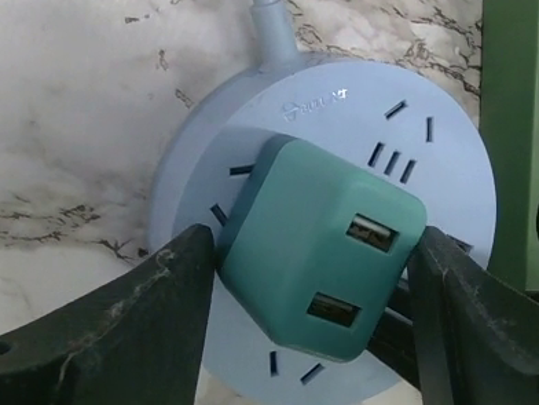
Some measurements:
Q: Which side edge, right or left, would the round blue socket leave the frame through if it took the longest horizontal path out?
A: left
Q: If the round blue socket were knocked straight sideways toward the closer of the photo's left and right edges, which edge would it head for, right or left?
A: right
